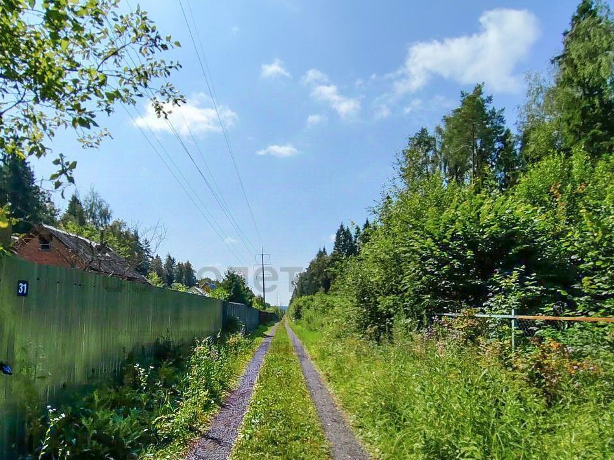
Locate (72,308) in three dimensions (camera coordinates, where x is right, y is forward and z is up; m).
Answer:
(-3.07, 5.05, -1.02)

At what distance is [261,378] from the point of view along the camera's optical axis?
29.8 feet

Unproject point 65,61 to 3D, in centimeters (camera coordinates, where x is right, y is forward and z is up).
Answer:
(-286, 456, 199)

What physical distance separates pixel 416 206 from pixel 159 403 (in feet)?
26.1

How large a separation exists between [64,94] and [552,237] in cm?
803

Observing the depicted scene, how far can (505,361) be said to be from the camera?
532cm

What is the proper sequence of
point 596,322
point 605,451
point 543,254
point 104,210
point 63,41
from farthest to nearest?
1. point 104,210
2. point 543,254
3. point 596,322
4. point 63,41
5. point 605,451

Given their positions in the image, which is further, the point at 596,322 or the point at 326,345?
the point at 326,345

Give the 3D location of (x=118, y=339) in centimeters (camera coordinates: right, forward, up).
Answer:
(-321, 666, -187)

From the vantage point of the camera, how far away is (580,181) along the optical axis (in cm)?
1389

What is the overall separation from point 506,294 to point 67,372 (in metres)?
6.75

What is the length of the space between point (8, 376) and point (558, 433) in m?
4.89

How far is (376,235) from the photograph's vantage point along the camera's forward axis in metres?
13.1

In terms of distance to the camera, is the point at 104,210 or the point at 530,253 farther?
the point at 104,210

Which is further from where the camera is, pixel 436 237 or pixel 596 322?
pixel 436 237

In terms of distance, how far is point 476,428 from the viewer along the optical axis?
408cm

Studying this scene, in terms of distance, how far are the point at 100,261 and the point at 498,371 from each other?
40.7 ft

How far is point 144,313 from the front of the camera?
317 inches

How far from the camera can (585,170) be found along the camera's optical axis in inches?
587

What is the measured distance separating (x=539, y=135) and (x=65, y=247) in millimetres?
27620

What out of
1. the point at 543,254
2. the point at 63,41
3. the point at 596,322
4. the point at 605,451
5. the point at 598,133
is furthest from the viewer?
the point at 598,133

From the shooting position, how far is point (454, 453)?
4.00m

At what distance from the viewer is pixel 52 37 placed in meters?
3.75
